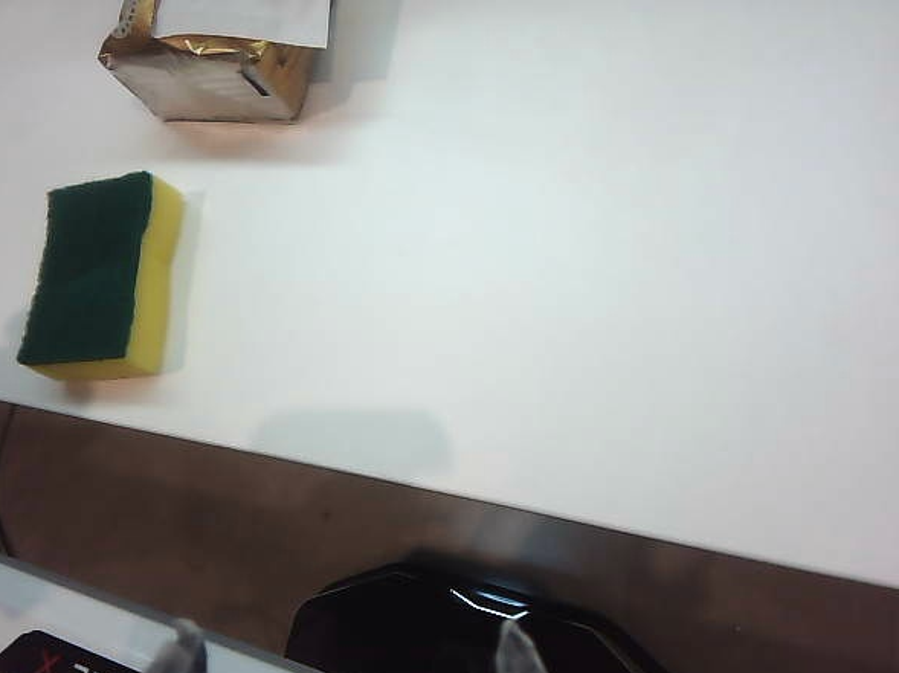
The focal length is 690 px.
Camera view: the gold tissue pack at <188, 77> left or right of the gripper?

left

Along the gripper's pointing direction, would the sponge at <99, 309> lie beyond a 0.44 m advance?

No.

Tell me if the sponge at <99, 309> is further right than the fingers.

No.

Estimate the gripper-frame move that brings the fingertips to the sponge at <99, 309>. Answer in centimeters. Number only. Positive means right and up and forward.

(-15.8, -7.9, 25.1)

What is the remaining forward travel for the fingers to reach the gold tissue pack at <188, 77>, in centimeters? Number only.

31.5

